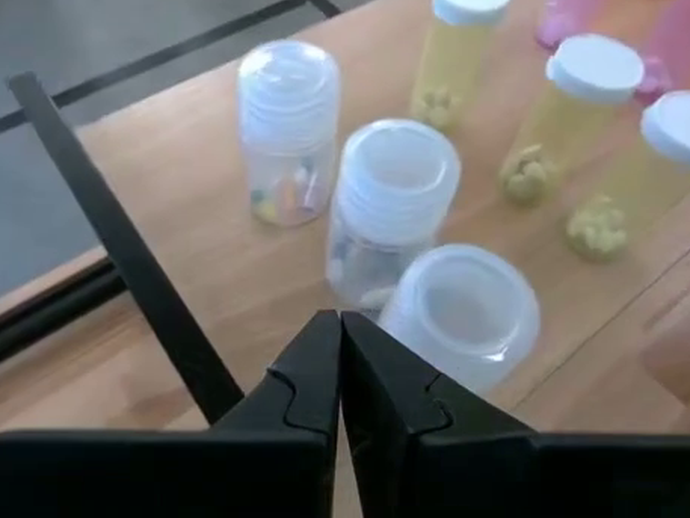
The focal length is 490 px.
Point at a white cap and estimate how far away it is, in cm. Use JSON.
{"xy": [595, 67], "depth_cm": 15.3}
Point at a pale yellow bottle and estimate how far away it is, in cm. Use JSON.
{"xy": [471, 24], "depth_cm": 17.3}
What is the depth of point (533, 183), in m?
0.192
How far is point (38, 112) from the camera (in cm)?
17.6
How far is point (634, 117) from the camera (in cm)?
22.6
